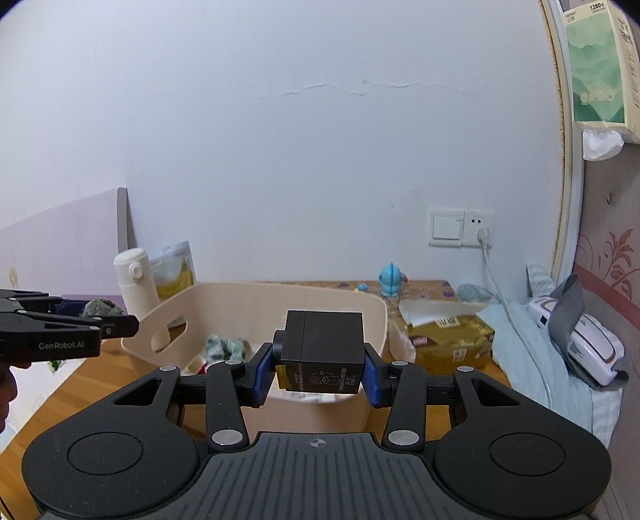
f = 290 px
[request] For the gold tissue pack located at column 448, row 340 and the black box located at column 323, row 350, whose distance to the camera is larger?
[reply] The gold tissue pack
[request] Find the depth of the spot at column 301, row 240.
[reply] Around 687 mm
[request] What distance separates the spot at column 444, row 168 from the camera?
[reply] Around 588 mm
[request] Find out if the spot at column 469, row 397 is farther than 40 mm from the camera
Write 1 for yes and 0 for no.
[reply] 1
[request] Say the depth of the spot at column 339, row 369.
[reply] Around 115 mm
